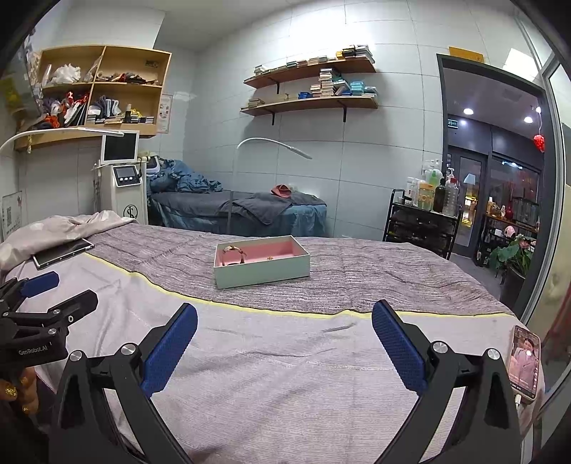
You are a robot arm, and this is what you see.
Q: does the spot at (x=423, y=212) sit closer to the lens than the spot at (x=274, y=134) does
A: yes
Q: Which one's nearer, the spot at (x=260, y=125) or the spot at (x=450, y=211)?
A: spot at (x=450, y=211)
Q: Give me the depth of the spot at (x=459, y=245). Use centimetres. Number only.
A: 241.2
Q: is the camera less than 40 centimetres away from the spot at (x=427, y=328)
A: yes
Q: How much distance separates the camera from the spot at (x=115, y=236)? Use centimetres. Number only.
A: 64.6
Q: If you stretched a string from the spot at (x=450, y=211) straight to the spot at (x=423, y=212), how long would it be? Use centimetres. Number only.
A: 14.7
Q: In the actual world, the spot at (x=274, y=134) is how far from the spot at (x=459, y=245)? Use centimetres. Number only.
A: 285.8
